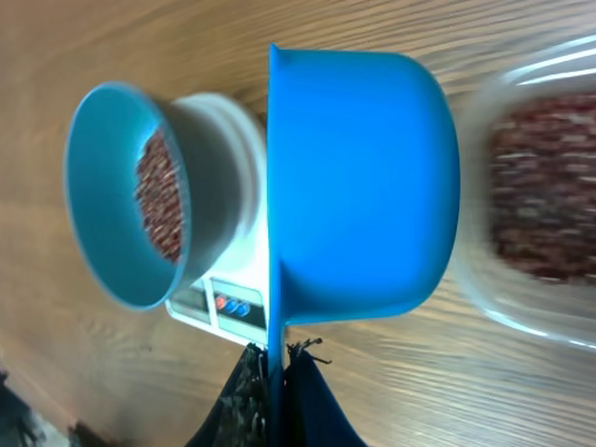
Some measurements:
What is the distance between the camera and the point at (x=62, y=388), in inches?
27.1 in
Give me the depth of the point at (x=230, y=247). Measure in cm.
32.1 cm
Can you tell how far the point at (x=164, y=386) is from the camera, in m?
0.485 m
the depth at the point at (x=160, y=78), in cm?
40.1 cm
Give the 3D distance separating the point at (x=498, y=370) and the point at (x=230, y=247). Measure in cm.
20.4 cm
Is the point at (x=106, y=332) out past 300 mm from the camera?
Yes
